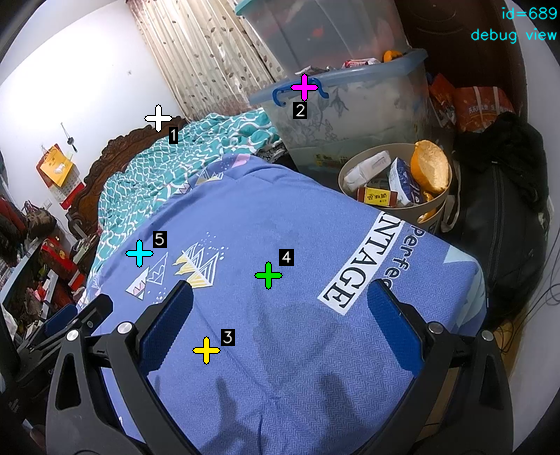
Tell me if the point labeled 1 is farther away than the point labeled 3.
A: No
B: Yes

B: Yes

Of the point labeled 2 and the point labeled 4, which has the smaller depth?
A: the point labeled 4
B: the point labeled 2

A: the point labeled 4

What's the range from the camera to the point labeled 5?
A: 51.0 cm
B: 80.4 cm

A: 51.0 cm

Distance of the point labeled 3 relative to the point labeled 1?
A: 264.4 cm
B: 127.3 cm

A: 264.4 cm

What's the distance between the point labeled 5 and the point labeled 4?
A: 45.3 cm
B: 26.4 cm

A: 45.3 cm

